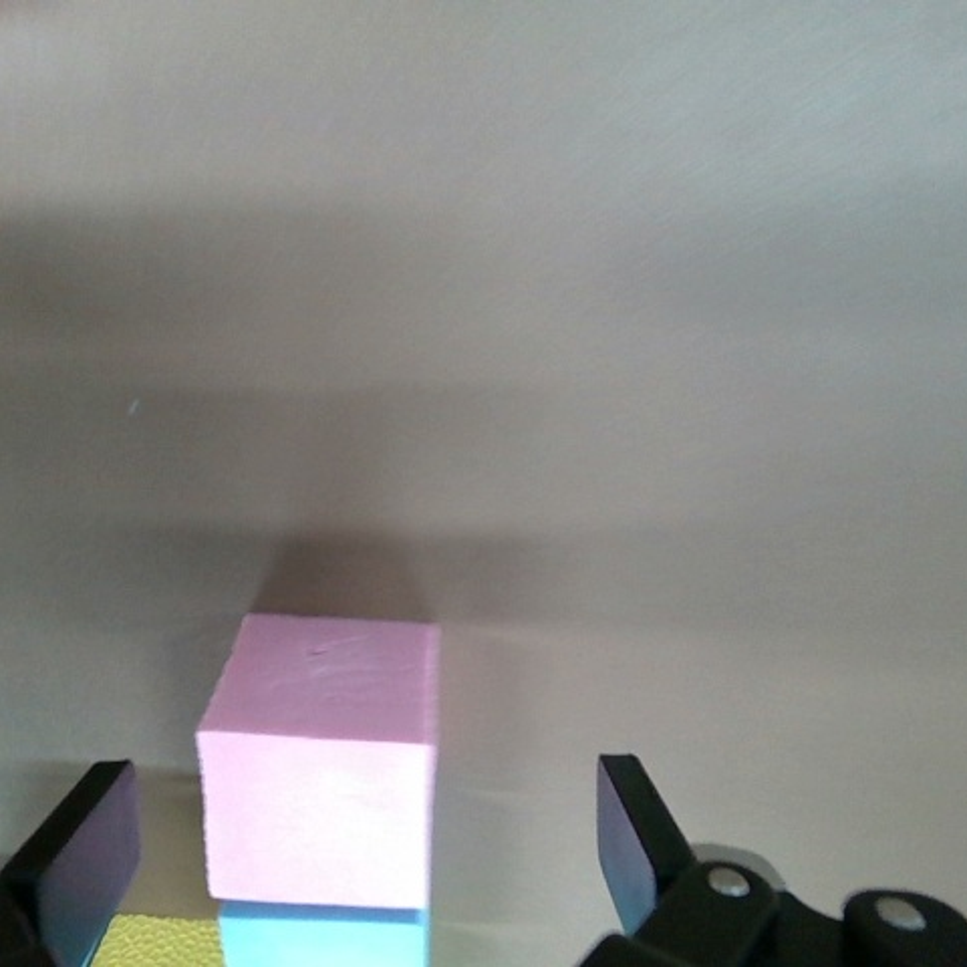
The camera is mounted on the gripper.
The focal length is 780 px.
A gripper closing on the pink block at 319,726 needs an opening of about 0.06 m.
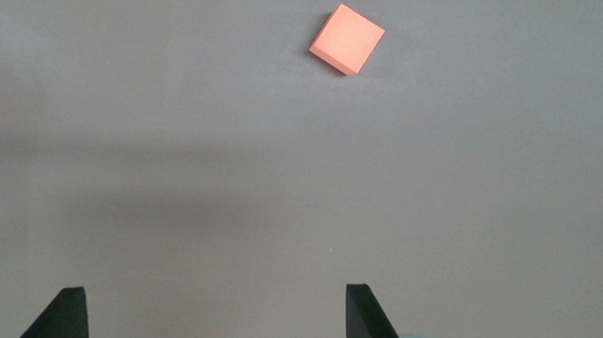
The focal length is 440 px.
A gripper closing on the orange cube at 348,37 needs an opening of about 0.06 m.
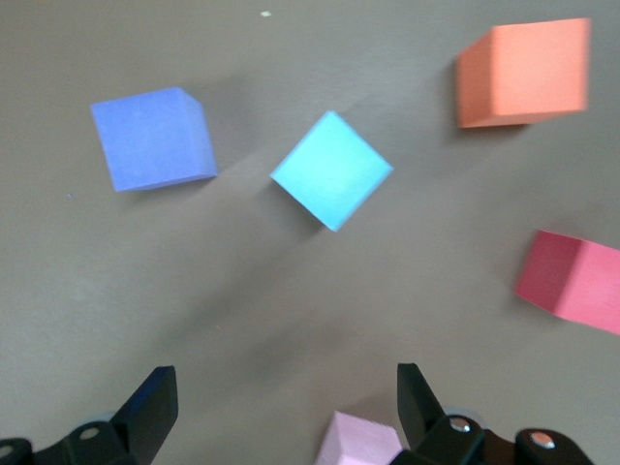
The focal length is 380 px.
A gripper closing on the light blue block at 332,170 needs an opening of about 0.06 m.
